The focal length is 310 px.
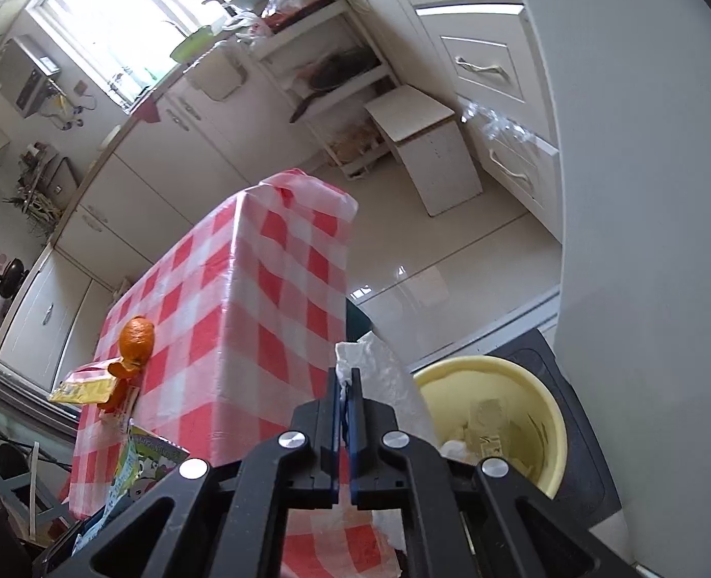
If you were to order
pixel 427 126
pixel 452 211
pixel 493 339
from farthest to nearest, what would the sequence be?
pixel 452 211 → pixel 427 126 → pixel 493 339

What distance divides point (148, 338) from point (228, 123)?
1.06m

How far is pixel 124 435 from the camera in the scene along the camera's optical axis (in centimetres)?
28.9

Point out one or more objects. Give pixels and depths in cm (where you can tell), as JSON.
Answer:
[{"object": "carton", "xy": [141, 466]}, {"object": "crumpled white tissue", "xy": [385, 369]}, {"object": "yellow bin", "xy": [549, 399], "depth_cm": 25.4}, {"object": "black mat", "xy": [584, 420]}]

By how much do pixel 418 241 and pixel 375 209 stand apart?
0.751ft

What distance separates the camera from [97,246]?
126.7 cm

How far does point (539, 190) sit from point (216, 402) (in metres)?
0.59

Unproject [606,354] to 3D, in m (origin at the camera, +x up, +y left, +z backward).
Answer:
(-0.061, -0.253, -0.234)

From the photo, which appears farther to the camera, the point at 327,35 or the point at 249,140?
the point at 249,140

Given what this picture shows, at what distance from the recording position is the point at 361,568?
0.23 m

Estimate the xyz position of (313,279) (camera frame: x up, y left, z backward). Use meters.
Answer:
(0.016, 0.070, -0.523)

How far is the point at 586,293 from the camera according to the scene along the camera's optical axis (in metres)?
0.23

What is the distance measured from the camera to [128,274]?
1.45 metres

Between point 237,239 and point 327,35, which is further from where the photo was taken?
point 327,35

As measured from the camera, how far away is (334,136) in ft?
3.46

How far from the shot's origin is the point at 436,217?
836 mm

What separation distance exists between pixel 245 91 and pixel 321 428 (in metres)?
1.30

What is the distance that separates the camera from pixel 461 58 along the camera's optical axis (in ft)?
1.43
